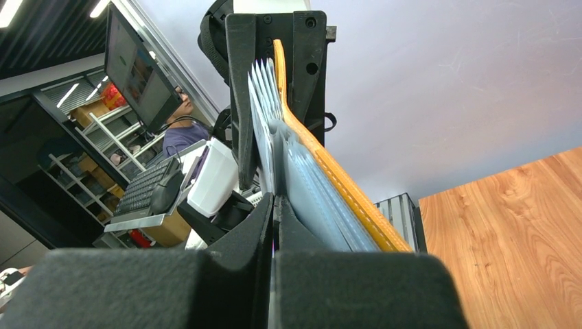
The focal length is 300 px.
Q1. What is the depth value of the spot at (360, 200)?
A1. About 10.2 cm.

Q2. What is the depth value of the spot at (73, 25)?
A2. About 354.7 cm.

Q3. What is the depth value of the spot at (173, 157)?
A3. About 66.8 cm.

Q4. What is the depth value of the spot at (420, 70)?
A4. About 57.9 cm.

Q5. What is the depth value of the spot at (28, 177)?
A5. About 372.7 cm.

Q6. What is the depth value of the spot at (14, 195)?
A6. About 347.3 cm.

